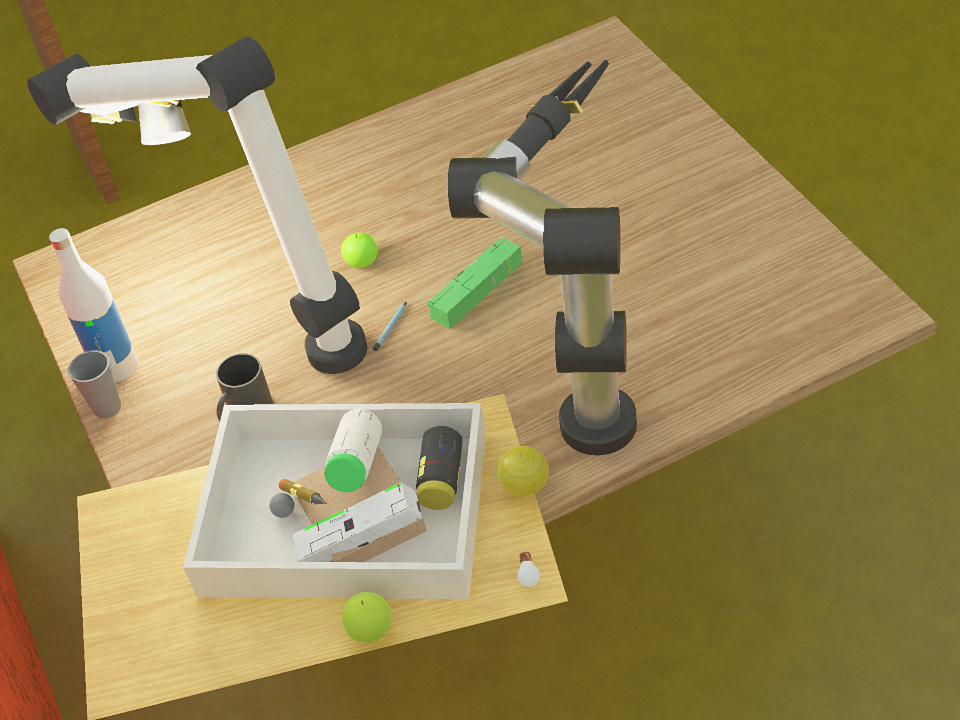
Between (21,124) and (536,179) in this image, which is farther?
(21,124)

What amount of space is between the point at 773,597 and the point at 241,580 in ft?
3.598

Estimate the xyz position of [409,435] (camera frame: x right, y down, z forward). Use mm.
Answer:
(-109, 117, 2344)

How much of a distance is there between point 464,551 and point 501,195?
0.505 metres

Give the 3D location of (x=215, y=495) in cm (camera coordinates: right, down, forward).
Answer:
(-39.4, 20.2, 225.9)

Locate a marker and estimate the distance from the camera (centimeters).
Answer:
(301,492), 221.3 centimeters

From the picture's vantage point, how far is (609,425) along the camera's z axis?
228.0 cm

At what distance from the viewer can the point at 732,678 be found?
8.850 ft

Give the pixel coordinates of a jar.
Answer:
(352, 450)

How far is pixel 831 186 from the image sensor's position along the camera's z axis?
3.515 m

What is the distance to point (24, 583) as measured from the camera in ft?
9.881

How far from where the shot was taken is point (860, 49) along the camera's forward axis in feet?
12.592

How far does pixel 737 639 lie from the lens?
9.018 ft

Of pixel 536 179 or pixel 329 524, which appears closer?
pixel 329 524

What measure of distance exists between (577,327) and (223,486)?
603mm

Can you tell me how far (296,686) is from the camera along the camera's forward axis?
2786mm

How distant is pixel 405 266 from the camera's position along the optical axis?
2.613 metres

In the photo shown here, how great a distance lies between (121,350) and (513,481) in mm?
709
